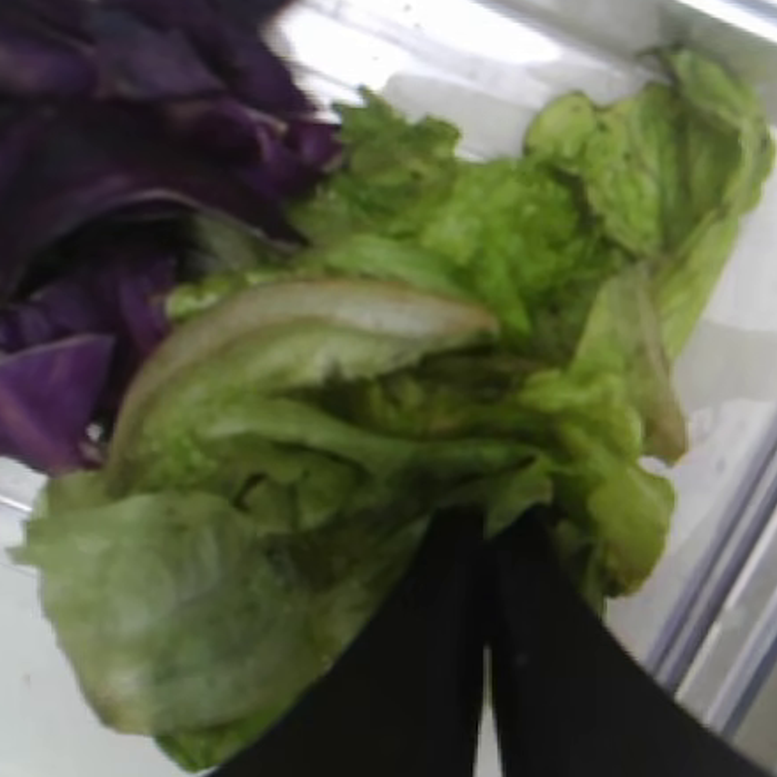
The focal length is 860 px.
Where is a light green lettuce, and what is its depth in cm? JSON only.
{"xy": [450, 386], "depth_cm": 11.0}
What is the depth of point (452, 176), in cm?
11.9
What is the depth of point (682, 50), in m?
0.11
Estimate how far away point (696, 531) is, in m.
0.15
